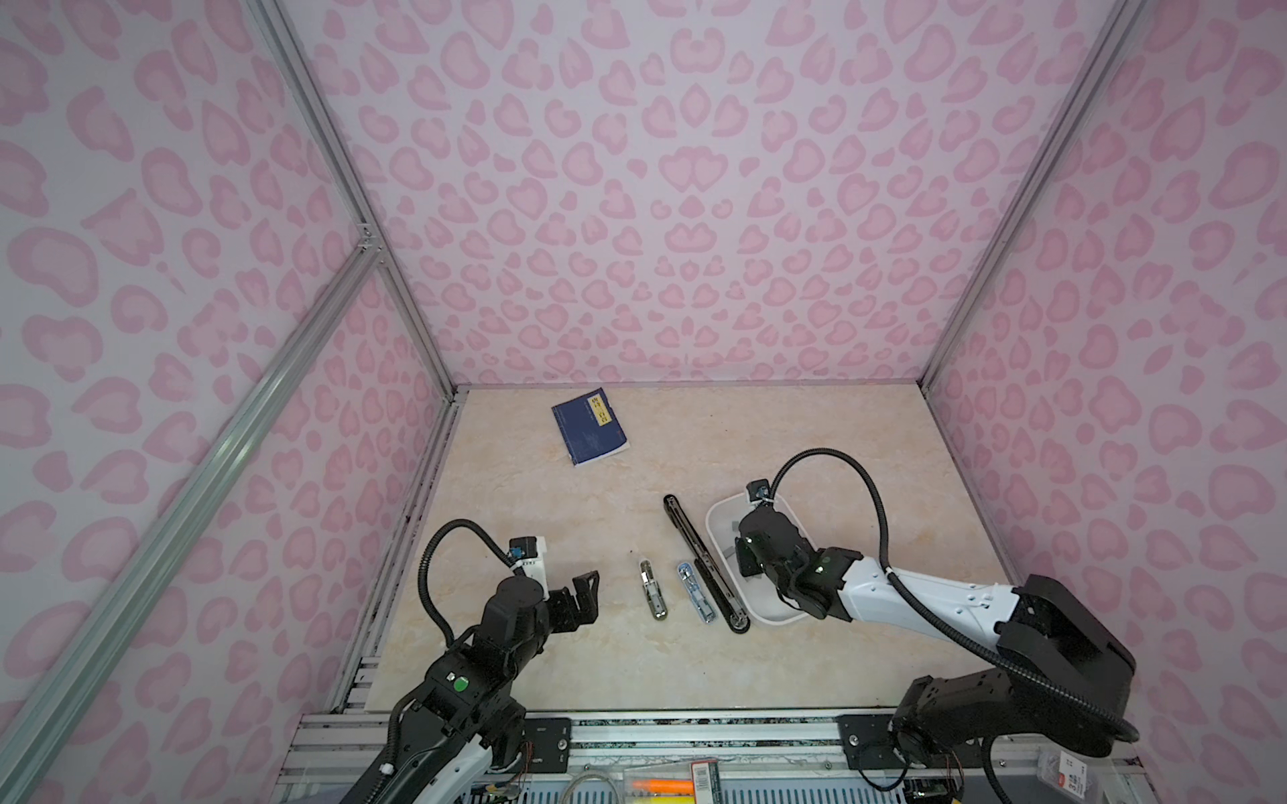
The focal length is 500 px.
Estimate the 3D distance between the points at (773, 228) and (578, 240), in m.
0.383
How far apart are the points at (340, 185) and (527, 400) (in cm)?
54.9
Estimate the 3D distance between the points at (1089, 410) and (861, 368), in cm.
48.0
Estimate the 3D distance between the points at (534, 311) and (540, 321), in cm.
3.0
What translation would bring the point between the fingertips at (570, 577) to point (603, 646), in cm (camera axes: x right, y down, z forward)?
4.9, 12.6, 3.6
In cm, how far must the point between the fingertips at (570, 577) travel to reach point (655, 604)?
16.7
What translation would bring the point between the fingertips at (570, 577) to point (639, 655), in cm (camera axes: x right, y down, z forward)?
10.9, 13.8, 2.8
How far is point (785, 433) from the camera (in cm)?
113.8
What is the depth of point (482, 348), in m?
1.185
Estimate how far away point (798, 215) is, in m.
0.951
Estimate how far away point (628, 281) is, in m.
1.056
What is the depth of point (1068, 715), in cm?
42.4
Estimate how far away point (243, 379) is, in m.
0.684
